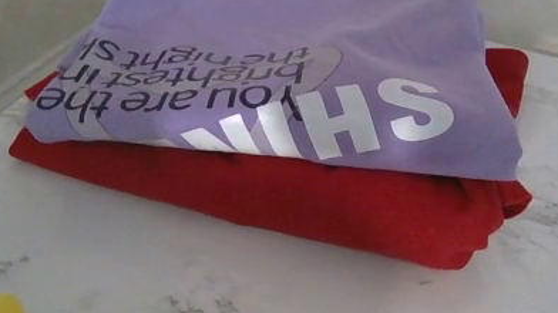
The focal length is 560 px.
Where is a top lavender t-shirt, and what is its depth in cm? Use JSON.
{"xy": [326, 60], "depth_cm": 25.1}
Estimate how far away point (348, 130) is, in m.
0.23
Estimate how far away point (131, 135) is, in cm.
24.0
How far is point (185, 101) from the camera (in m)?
0.24
